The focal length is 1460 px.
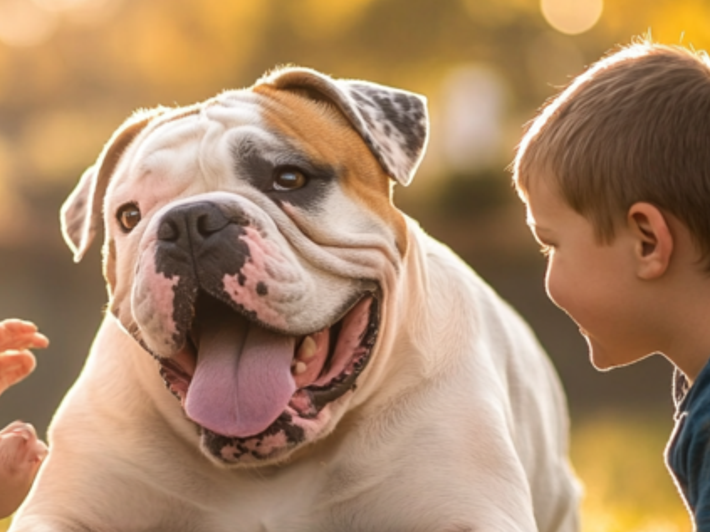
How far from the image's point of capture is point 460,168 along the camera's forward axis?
43.4 feet

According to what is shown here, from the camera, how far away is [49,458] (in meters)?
3.47

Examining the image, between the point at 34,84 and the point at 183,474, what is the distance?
110ft

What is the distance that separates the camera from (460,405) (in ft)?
11.4

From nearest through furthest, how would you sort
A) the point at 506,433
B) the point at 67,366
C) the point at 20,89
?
the point at 506,433 < the point at 67,366 < the point at 20,89

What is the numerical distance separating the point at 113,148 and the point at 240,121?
0.43 m

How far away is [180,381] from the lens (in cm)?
334

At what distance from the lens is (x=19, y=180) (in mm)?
13006

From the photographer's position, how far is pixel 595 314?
305 centimetres

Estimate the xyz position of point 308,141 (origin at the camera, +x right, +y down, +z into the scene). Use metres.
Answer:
(-0.11, -0.29, 3.46)

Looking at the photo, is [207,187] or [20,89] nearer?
[207,187]

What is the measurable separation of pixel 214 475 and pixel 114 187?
2.51ft

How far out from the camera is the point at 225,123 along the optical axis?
3.47m

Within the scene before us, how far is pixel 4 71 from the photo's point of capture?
1335 inches

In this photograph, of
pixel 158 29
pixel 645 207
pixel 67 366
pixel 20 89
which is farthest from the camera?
pixel 20 89

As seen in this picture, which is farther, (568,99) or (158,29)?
(158,29)

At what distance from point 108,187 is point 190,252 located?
62 centimetres

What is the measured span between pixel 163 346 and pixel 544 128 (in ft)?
3.16

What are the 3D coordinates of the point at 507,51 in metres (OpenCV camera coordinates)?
(2.89, -4.09, 28.51)

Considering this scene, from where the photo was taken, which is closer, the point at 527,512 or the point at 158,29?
the point at 527,512

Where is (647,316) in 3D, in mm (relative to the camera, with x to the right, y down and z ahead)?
(589, 103, 3015)

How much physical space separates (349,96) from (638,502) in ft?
10.9

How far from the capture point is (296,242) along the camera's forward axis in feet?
10.8
